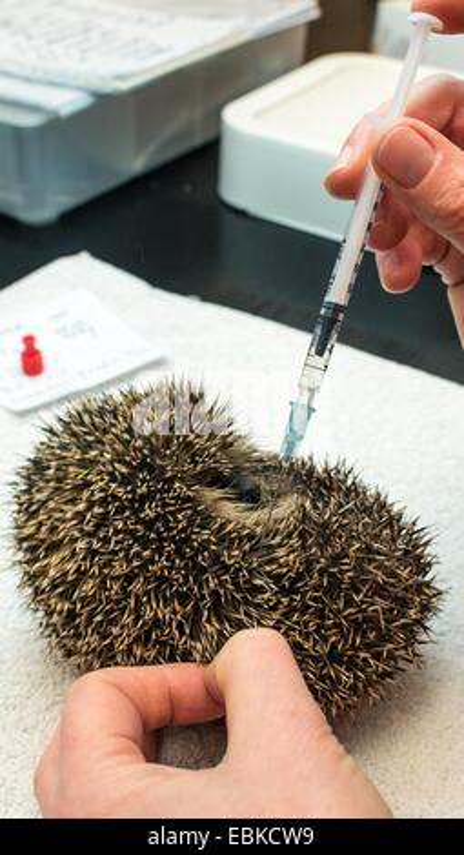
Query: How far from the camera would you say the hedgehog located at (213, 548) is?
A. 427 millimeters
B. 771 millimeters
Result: A
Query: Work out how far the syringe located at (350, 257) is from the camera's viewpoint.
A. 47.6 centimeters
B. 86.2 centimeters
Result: A
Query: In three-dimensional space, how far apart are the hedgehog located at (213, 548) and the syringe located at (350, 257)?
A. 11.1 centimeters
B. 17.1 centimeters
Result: A
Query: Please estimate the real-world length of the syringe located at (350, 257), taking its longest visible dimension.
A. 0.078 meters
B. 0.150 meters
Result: B
